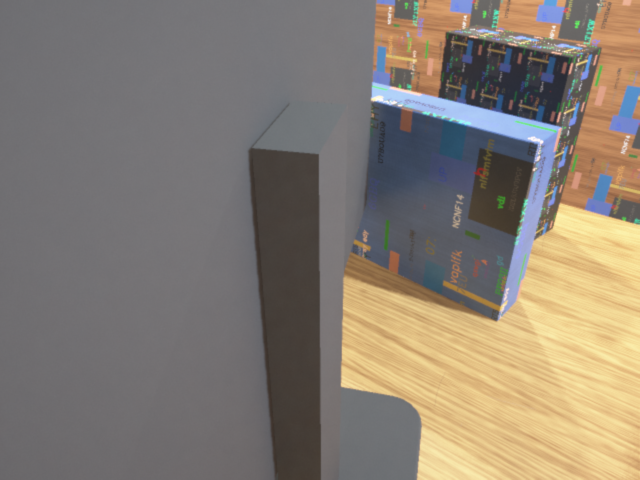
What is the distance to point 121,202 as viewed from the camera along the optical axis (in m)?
0.118

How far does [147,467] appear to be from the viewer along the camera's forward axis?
5.75 inches

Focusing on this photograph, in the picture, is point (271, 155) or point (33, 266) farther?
point (271, 155)

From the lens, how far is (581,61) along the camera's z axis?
0.540 metres

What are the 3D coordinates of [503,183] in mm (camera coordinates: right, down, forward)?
(159, -49, 462)

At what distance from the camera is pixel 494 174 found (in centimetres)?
46.5

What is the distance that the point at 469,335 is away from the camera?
1.686 ft

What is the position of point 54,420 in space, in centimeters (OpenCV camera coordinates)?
(-5.2, 3.6, 10.5)

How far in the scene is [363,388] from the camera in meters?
0.459

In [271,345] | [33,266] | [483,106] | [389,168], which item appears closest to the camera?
[33,266]

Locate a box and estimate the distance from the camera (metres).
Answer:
(454,196), 0.502 metres

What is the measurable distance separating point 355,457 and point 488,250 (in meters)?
0.229

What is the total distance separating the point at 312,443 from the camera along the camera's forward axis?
27.7 centimetres

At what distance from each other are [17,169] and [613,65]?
3.436 feet

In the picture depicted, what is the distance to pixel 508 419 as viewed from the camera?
0.431 meters

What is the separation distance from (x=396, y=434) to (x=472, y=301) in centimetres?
18.5

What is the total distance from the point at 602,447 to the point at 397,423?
0.516 feet

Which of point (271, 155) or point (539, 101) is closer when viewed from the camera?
point (271, 155)
